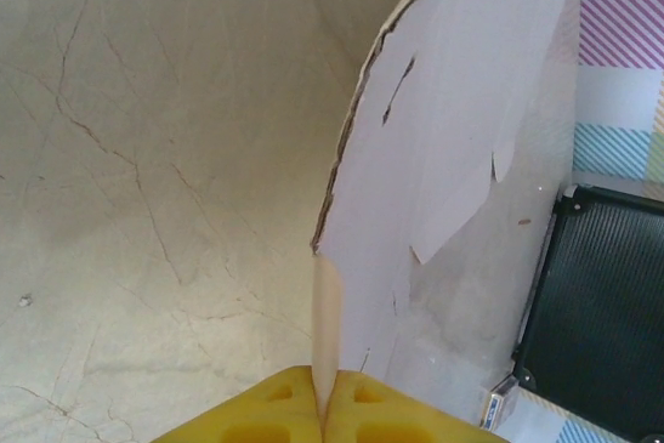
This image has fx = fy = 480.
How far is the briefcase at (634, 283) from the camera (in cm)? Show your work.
Actual span ≈ 29.3 cm
Endpoints: (595, 423), (658, 201)
Span in pixels = √((658 - 595)² + (423 - 201)²) = 231 px
Depth = focal length · actual span / span in pixels = 480 · 29.3 / 231 = 60.9 cm
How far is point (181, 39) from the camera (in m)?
0.180
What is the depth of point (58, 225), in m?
0.166
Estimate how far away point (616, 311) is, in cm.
58.0
